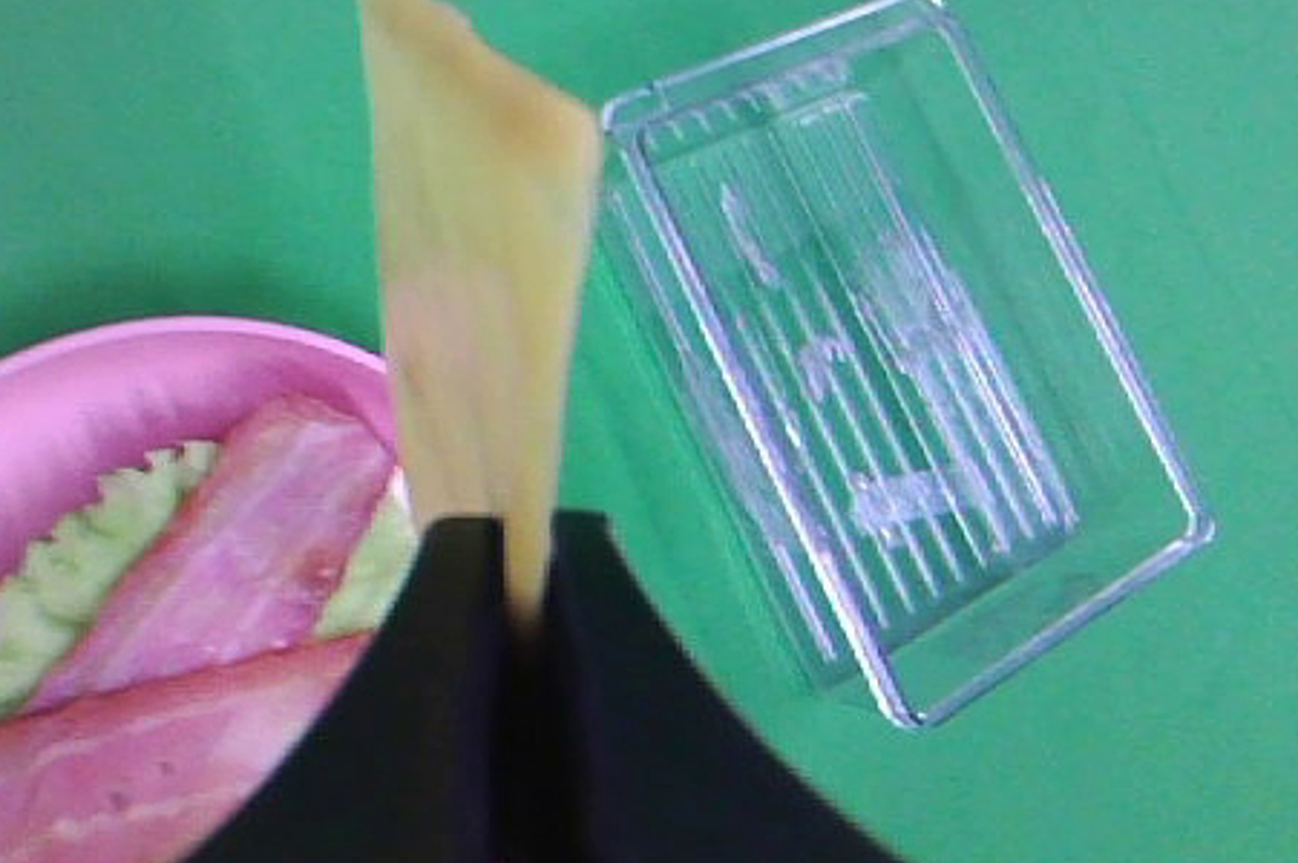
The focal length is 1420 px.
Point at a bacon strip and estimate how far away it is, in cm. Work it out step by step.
Pixel: (240, 576)
Edges: (160, 538), (296, 639)
Size in pixels = √((296 − 160)² + (639 − 538)²) = 169 px
Actual size ≈ 4.2 cm
Depth = focal length × actual size ÷ size in pixels = 1420 × 4.2 ÷ 169 = 35.3 cm
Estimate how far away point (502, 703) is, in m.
0.10
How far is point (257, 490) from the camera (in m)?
0.35
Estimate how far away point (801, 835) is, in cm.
7.2
